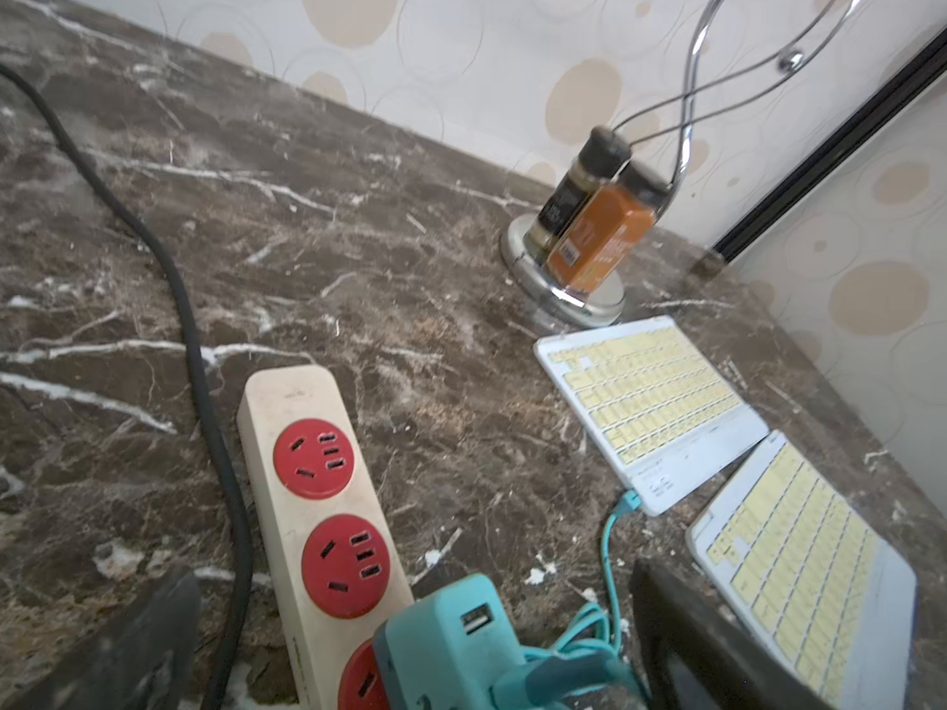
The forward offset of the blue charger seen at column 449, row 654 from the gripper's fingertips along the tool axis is 1.0 cm.
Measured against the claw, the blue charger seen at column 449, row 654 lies right.
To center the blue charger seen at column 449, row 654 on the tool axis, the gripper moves 1.1 cm right and 4.1 cm down.
